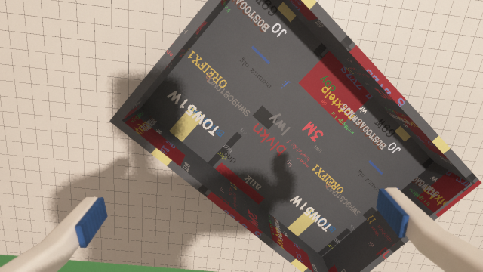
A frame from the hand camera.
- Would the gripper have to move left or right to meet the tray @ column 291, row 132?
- right
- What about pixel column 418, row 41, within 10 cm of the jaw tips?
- no
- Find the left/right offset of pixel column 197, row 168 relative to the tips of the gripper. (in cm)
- left: 3.2 cm
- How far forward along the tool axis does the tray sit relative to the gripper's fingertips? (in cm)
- 12.1 cm
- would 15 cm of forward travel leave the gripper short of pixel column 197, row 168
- no
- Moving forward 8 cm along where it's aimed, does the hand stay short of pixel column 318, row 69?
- yes
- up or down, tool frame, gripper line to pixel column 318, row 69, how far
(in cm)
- up: 3.6 cm
